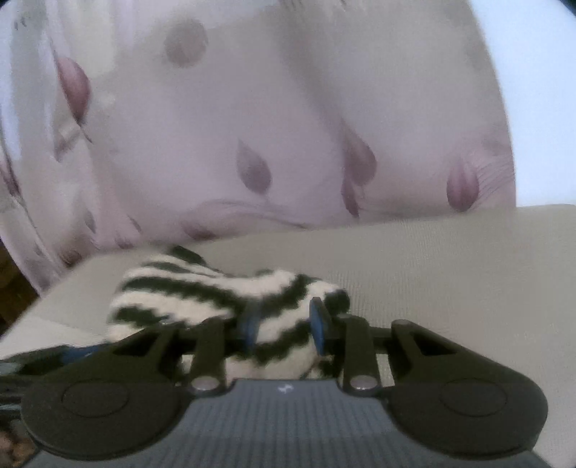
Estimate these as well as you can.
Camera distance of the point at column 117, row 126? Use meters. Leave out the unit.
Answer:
0.337
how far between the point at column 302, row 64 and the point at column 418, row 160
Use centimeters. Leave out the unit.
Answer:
18.9
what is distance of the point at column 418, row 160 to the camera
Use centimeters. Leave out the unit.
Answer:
29.4
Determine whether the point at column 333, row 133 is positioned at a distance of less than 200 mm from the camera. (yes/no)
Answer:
no
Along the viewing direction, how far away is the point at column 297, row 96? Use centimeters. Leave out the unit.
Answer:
30.9
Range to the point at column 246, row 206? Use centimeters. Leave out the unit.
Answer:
42.2
